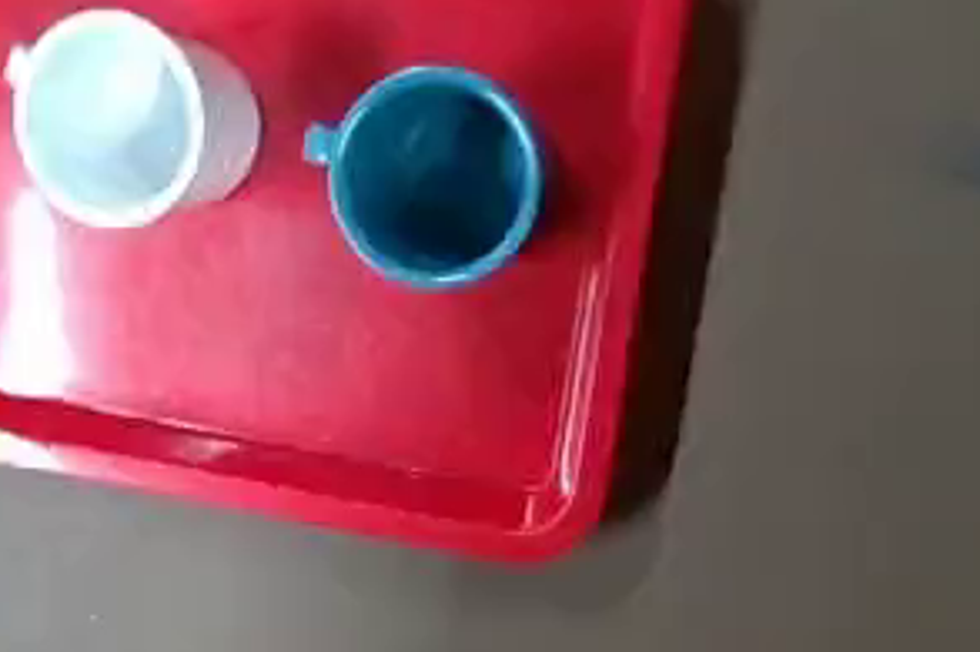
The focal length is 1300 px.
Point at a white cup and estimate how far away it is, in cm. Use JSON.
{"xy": [138, 125], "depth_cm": 51.7}
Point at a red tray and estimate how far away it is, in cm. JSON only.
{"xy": [212, 352], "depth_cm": 56.1}
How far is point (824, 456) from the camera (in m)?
0.516
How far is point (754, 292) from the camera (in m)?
0.507
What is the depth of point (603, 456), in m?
0.504
